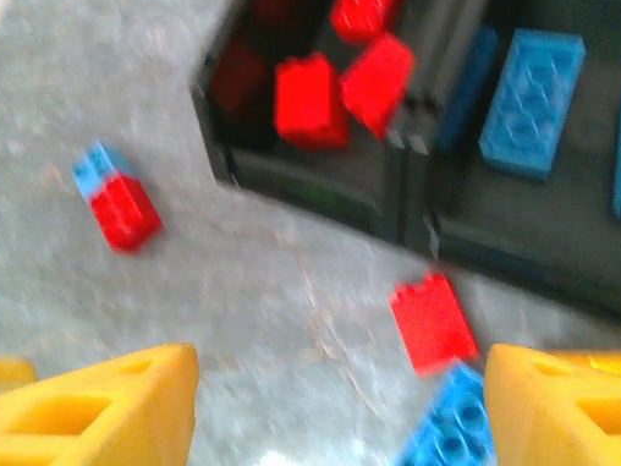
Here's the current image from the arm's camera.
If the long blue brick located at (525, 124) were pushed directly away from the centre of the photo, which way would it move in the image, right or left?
right

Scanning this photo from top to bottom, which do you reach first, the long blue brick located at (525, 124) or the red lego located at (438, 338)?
the long blue brick

